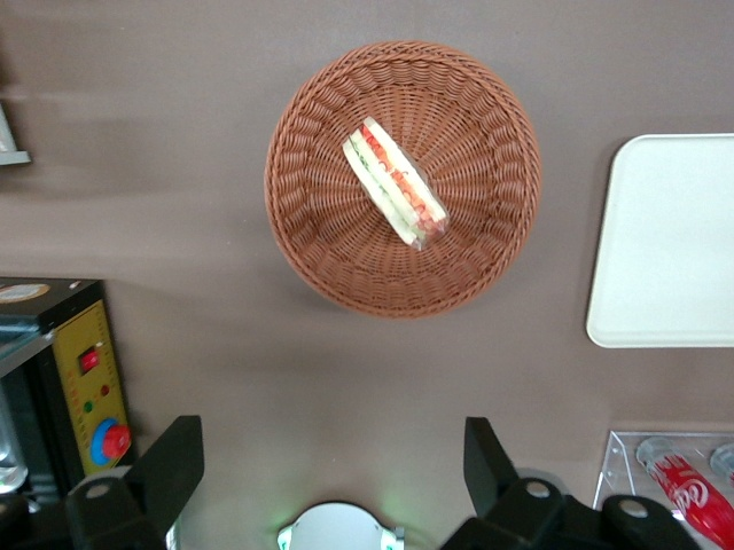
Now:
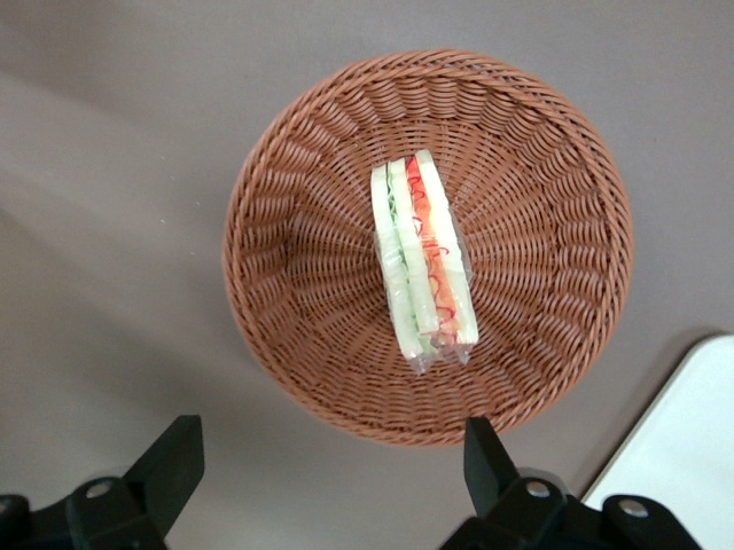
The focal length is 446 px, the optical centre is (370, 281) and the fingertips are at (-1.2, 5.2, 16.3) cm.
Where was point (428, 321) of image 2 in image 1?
[411, 217]
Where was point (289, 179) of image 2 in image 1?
[294, 176]
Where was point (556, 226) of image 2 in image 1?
[478, 123]
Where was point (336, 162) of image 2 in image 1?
[318, 151]
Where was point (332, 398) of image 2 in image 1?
[386, 302]
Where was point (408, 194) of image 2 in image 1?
[370, 149]
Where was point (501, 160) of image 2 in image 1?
[421, 98]
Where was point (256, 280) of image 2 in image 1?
[304, 249]
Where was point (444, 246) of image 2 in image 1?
[404, 171]
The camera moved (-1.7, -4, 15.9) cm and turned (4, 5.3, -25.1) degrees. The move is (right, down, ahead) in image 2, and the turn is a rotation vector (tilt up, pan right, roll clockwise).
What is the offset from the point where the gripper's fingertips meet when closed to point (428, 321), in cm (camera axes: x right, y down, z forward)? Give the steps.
Match in image 1: (411, 217)
Lens distortion: small
Corrected for the turn = (411, 217) rotated by (-4, -5.3, 25.1) degrees = (387, 262)
Shift in y = 262 - 321 = -59 px
Pixels from centre = 262 - 281 = -19 px
Depth = (focal length * move down - pixels from centre * move ahead) / shift = (446 * (-4) - (-19) * 15.9) / (-59) = (-1784 - (-302.1)) / (-59) = -1481.9 / (-59) = 25.1 cm
Right of the camera = (x - centre x) * depth / focal length = (428 - 370) * 25.1 / 446 = 3.3 cm
Down from the camera = (y - centre y) * depth / focal length = (321 - 281) * 25.1 / 446 = 2.3 cm
Offset = (right, down, depth) - fingertips = (3.3, 2.3, 25.1) - (-1.2, 5.2, 16.3) = (4.5, -2.9, 8.8) cm
Would the fingertips close on that exact spot? no
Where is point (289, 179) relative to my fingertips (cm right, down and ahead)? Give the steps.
Match in image 1: (294, 176)
Lens distortion: small, but the parallax is too slight for a reliable depth
Depth by eye: about 34.1 cm
Right of the camera = (x - centre x) * depth / focal length = (289 - 370) * 34.1 / 446 = -6.2 cm
Down from the camera = (y - centre y) * depth / focal length = (179 - 281) * 34.1 / 446 = -7.8 cm
Offset = (right, down, depth) - fingertips = (-6.2, -7.8, 34.1) - (-1.2, 5.2, 16.3) = (-5.0, -13.0, 17.8) cm
Would the fingertips close on that exact spot? no
